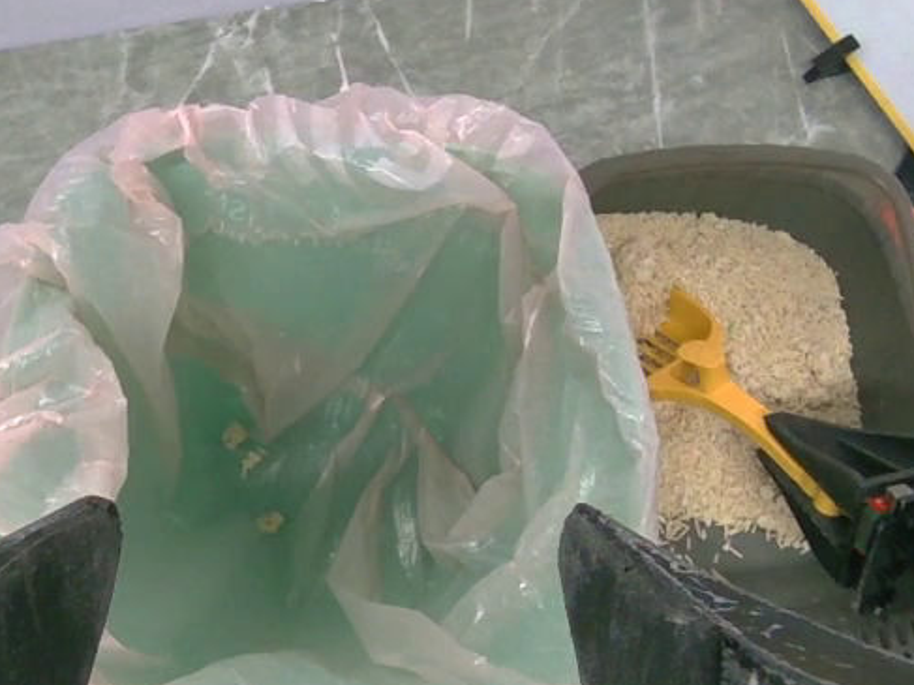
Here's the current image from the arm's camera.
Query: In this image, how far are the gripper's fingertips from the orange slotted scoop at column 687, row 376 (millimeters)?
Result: roughly 393 mm
